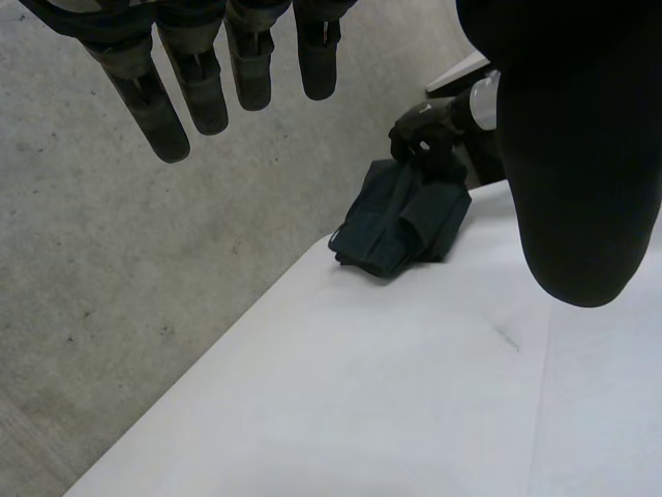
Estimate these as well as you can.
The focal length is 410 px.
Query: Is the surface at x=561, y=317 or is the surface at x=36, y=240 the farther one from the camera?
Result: the surface at x=36, y=240
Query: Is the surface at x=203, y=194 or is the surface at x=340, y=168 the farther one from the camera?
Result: the surface at x=340, y=168
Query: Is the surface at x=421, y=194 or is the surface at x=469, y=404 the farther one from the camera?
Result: the surface at x=421, y=194
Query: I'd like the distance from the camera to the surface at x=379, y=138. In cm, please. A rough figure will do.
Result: 129 cm
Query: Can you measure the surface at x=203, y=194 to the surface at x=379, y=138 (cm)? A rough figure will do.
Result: 71 cm
